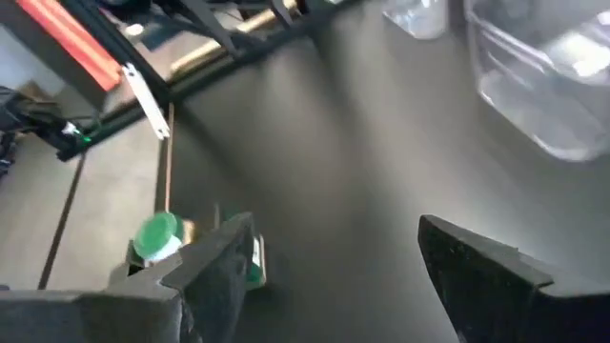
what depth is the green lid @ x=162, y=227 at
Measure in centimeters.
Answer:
Approximately 28.0 cm.
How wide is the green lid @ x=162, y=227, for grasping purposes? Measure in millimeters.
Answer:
Something like 51 mm.
